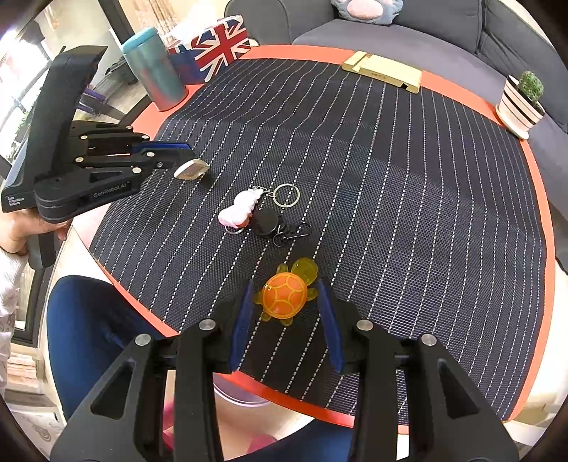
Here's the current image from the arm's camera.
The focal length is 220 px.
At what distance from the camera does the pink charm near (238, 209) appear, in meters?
0.176 meters.
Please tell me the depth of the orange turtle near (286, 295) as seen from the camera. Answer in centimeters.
11.5 centimeters.
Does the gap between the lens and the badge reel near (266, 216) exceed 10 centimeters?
Yes.
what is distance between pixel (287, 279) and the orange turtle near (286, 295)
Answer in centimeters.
0.9 centimeters.
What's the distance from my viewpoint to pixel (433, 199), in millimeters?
173 millimeters.
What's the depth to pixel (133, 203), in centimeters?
22.5 centimeters.
